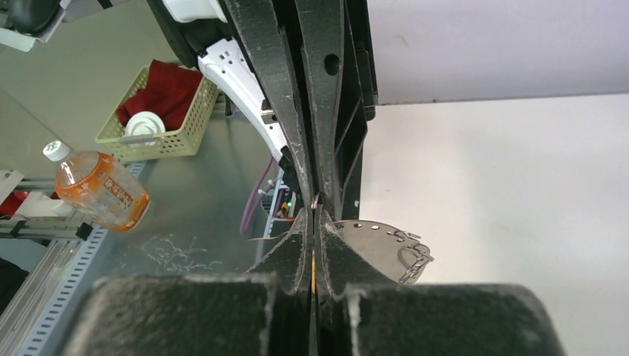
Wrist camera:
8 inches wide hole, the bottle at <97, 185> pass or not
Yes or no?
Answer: Yes
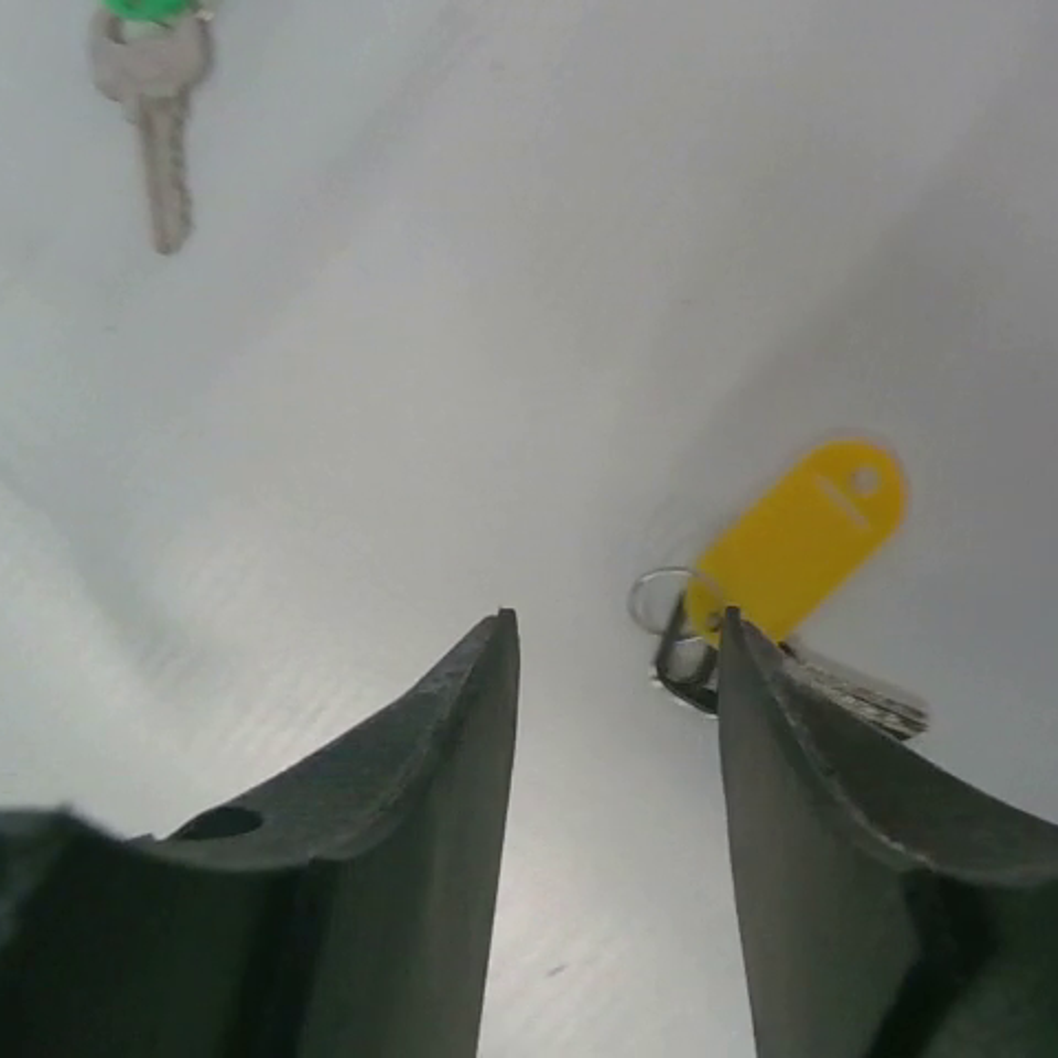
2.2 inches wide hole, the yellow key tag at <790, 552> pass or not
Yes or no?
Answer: Yes
